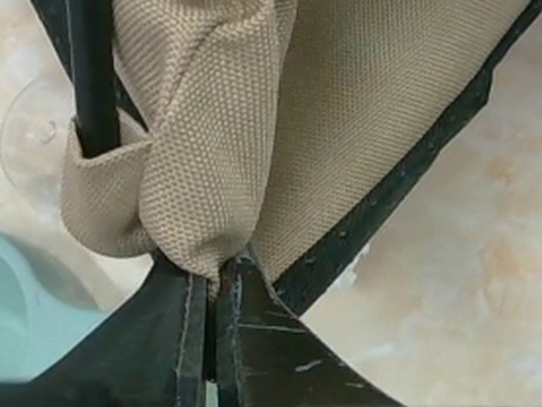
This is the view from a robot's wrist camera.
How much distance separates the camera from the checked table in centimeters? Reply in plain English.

I can't see the checked table here.

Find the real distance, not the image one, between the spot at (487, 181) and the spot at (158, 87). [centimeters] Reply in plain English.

A string stretched from the spot at (487, 181) to the spot at (158, 87) would measure 29 cm.

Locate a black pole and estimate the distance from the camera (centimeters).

(87, 16), 11 cm

